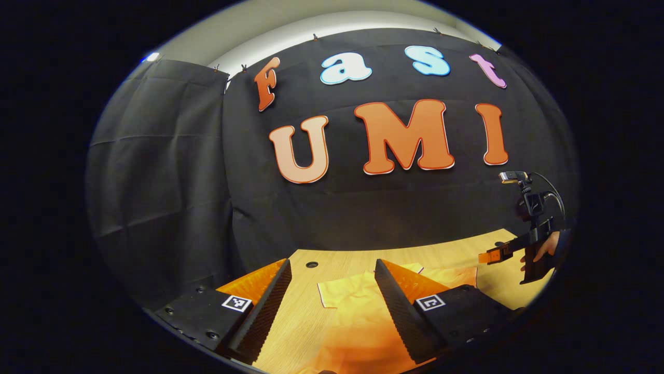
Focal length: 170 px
Estimate how far the surface at 251,232 lies from the surface at 333,65 in the physical scene.
(1) 84 centimeters
(2) 123 centimeters
-> 1
From the camera's point of view, is the surface at 276,198 or the surface at 369,147 farther away?
(1) the surface at 369,147
(2) the surface at 276,198
-> 2
Find the depth of the surface at 400,232.
(1) 53 centimeters
(2) 38 centimeters
-> 1
what depth is the surface at 453,221 at
(1) 47 centimeters
(2) 33 centimeters
(3) 24 centimeters
-> 1
How far from the camera would you say the surface at 251,232 is?
(1) 33 centimeters
(2) 66 centimeters
-> 2
How much farther into the scene does the surface at 246,85 lie than the surface at 333,65?
(1) 7 centimeters
(2) 3 centimeters
(3) 11 centimeters
(4) 5 centimeters
-> 3
Could you work out the distance between the surface at 276,198 and the surface at 400,232?
(1) 24 centimeters
(2) 48 centimeters
-> 2
